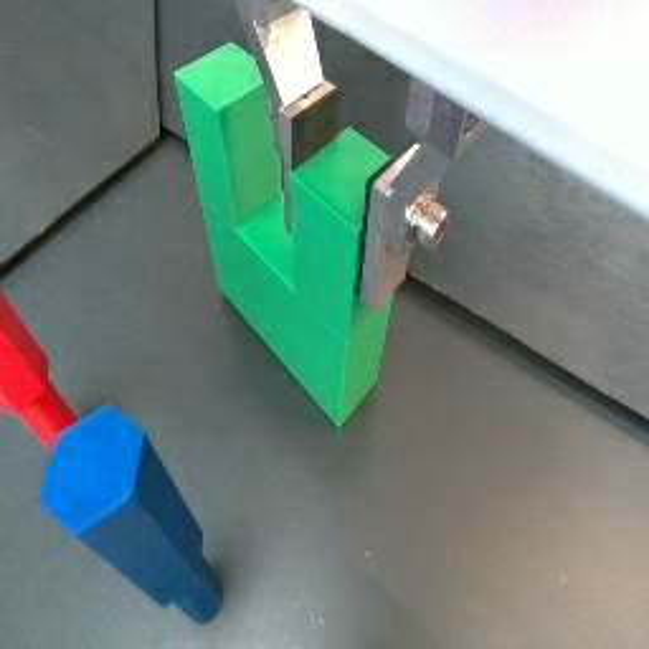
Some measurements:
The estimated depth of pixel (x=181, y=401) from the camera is 8 inches.
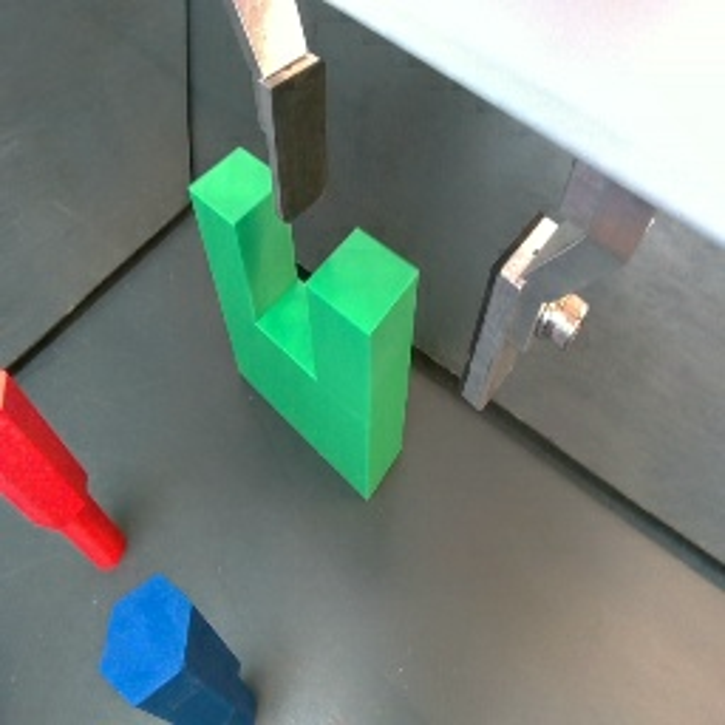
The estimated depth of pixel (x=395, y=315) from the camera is 6 inches.
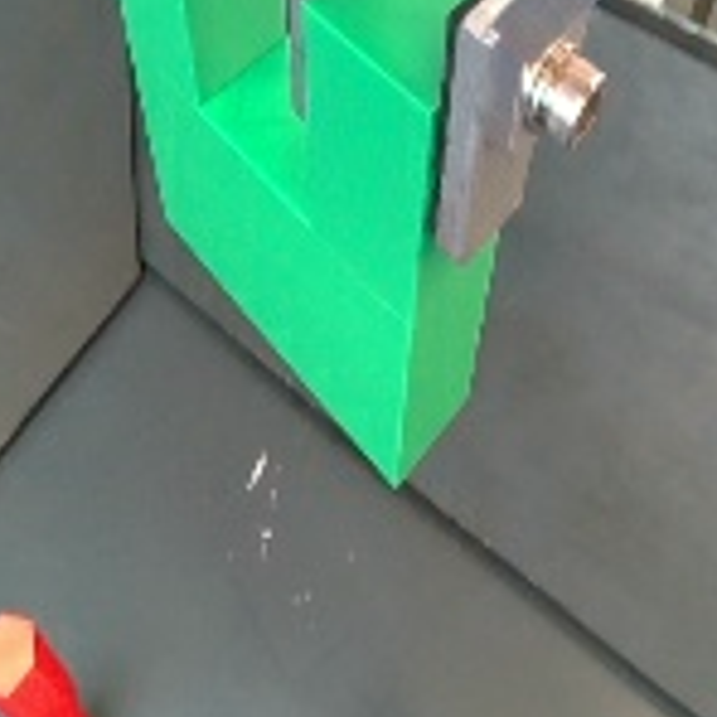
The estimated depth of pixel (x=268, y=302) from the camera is 9 inches.
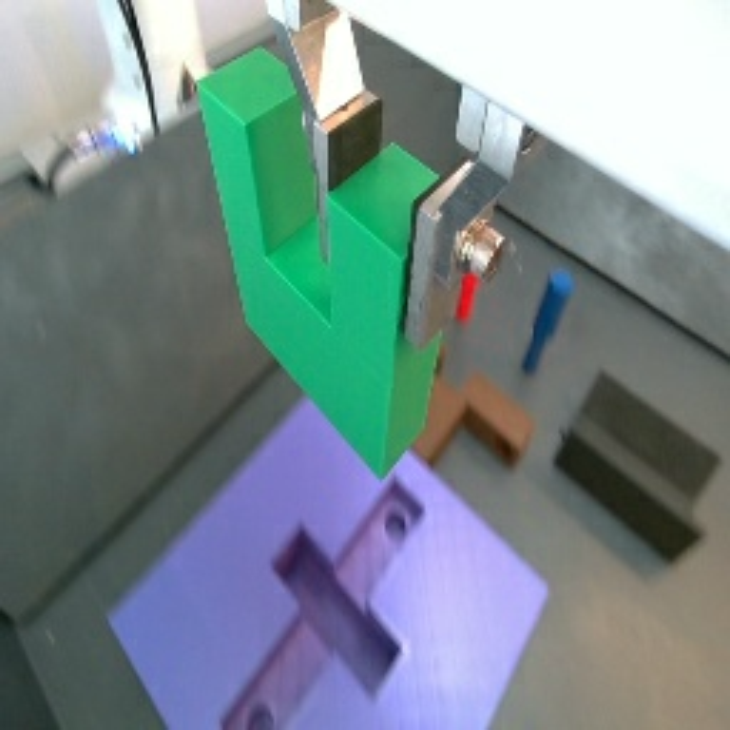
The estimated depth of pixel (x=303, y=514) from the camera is 14 inches.
